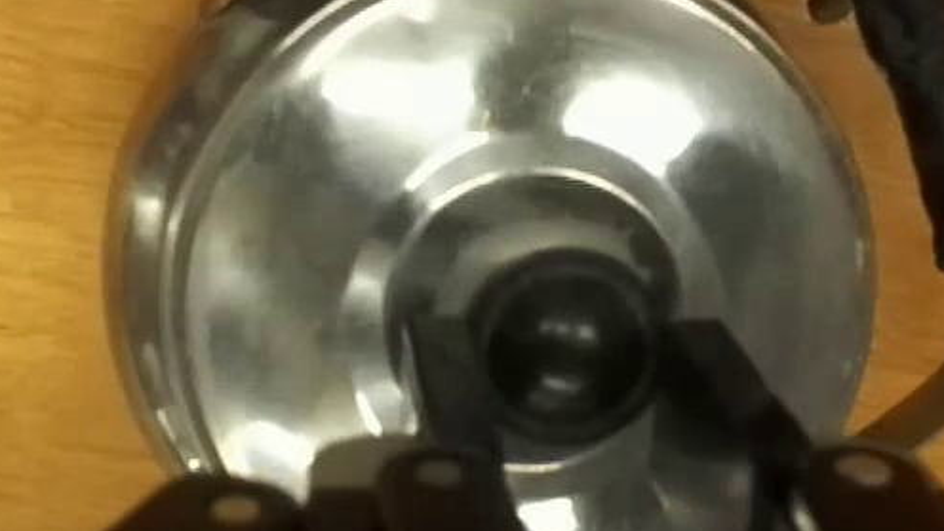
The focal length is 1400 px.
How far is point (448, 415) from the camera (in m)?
0.143
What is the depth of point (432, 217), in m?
0.184
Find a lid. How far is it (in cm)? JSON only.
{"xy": [512, 98], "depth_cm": 18.6}
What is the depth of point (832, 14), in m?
0.258
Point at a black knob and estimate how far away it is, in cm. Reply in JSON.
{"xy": [562, 307], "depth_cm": 17.3}
